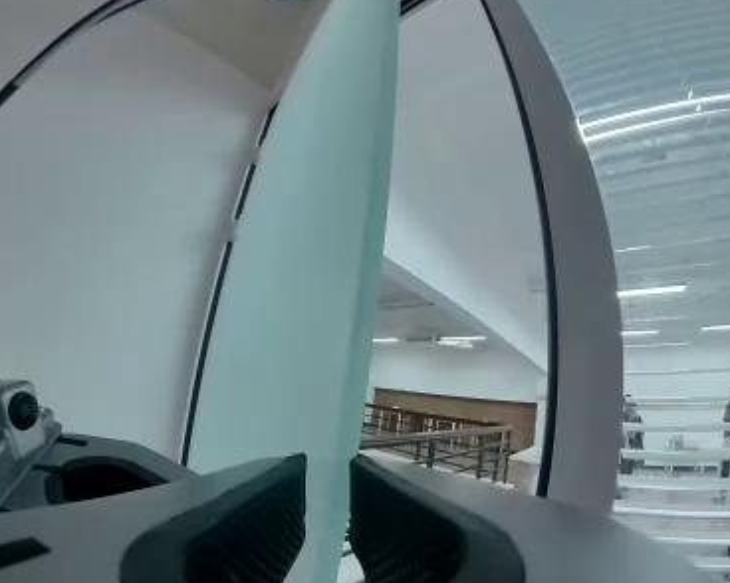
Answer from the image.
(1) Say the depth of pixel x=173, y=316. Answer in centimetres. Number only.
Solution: 79.7
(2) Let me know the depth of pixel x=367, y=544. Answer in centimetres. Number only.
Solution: 8.2
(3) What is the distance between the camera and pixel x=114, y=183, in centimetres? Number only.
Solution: 68.7
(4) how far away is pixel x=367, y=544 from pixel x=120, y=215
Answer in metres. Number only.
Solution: 0.994
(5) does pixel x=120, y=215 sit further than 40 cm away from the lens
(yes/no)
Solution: Yes
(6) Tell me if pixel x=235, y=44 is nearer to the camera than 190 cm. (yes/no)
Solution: Yes
